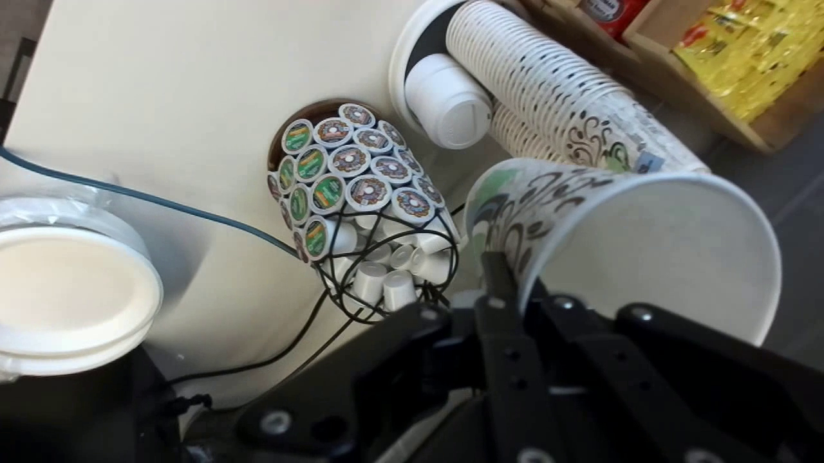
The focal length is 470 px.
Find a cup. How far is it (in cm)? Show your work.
Location: (637, 238)
Endpoints: (465, 224), (781, 266)
Apparent size = sqrt((781 - 465)^2 + (266 - 224)^2) = 319 px
Real size: about 11.2 cm
Distance from the camera = focal length * real size / apparent size = 470 * 11.2 / 319 = 16.5 cm
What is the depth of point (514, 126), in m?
0.577
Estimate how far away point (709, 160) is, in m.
0.575
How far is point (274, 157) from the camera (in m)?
0.634
